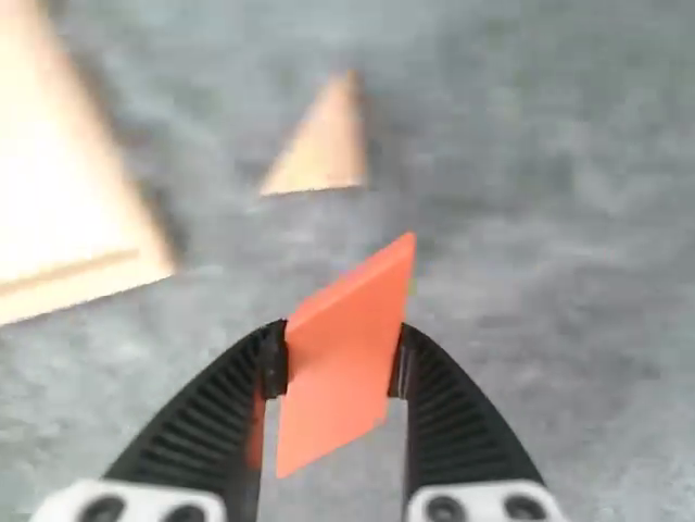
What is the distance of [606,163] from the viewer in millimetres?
159

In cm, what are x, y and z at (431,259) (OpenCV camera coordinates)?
(2.6, -0.1, 17.2)

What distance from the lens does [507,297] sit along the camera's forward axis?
17.7cm

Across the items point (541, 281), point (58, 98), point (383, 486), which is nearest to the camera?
point (58, 98)

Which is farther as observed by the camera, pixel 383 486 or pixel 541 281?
pixel 383 486

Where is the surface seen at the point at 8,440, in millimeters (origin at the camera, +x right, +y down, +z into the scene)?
(-149, 76, 207)

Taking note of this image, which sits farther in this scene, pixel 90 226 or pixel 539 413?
pixel 539 413

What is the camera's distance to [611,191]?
0.162 metres

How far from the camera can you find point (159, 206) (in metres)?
0.166

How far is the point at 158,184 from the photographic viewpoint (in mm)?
163

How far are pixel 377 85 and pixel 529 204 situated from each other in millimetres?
64

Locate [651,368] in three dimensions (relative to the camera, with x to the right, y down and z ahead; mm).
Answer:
(111, 41, 187)

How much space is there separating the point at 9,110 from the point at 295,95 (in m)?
0.088

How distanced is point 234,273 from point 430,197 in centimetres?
7.5

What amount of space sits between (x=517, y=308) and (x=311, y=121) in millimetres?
98

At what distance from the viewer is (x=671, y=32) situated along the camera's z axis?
0.474 ft

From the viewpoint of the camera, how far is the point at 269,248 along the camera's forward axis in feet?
0.565

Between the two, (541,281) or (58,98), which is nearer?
(58,98)

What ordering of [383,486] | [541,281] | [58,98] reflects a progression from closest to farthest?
[58,98]
[541,281]
[383,486]

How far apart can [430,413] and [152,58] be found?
127 mm

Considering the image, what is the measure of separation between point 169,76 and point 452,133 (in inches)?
3.48

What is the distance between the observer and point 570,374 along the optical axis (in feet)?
0.621

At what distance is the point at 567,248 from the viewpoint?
17.0cm
